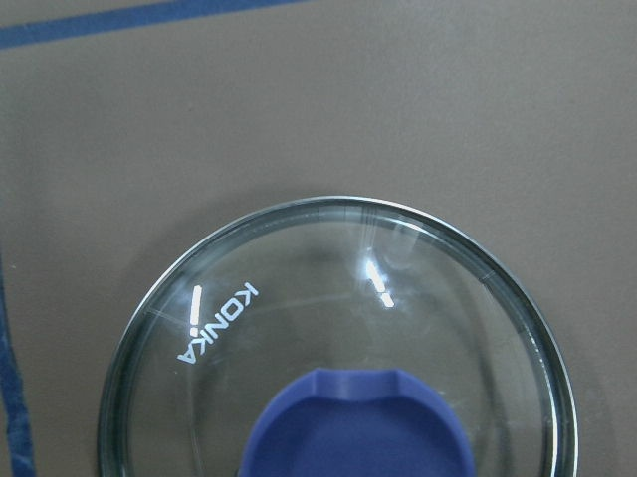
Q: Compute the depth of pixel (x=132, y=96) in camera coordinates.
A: 0.202 m
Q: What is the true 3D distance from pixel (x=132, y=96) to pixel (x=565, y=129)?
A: 0.194 m
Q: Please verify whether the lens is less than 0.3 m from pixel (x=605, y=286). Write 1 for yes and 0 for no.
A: 1
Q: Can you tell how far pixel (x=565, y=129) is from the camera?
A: 0.211 m
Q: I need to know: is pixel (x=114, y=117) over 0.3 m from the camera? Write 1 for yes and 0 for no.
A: 0
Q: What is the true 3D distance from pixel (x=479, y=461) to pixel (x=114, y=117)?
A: 0.212 m
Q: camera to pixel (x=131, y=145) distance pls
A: 0.200 m
